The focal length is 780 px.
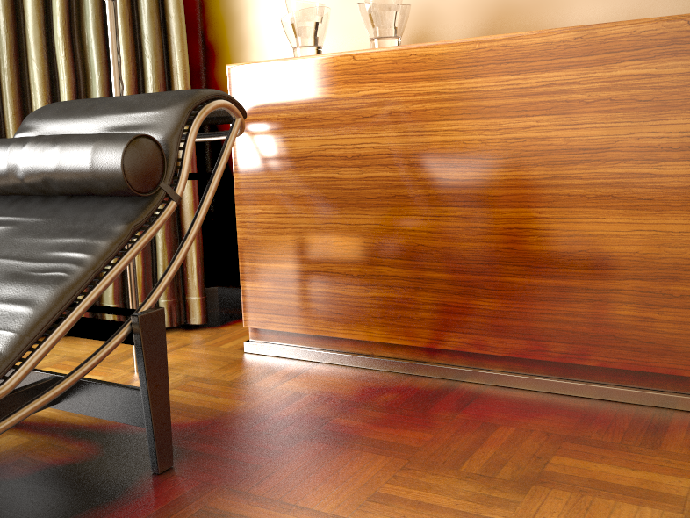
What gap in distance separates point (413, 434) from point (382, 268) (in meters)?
0.53

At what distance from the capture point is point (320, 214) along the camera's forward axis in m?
2.22

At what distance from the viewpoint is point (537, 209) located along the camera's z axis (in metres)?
1.91

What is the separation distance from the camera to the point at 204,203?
1.74 meters

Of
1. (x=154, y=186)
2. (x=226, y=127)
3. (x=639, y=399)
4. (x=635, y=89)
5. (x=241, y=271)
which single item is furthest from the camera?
(x=226, y=127)

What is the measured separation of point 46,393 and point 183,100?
2.27ft

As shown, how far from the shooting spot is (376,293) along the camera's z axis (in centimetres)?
218

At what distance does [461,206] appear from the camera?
6.58 feet

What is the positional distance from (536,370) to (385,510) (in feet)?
2.39

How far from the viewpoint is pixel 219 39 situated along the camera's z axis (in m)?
2.84

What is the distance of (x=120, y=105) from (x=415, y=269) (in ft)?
2.86

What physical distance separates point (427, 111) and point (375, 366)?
74 cm

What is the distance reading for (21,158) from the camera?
1683 millimetres

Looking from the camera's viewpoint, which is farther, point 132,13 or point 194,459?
point 132,13

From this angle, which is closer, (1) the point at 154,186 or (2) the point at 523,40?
(1) the point at 154,186

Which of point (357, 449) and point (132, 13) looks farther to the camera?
point (132, 13)

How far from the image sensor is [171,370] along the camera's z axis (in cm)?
232

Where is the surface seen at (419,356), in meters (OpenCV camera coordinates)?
(0.20, 0.27, 2.18)

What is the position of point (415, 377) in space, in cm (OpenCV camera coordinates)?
(19, 32, 216)

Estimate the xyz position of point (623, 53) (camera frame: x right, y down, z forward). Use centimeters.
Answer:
(63, -47, 175)

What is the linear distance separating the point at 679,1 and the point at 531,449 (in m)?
1.27

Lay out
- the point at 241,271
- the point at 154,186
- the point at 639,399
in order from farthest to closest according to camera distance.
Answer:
the point at 241,271 → the point at 639,399 → the point at 154,186

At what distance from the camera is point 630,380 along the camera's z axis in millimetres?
1899
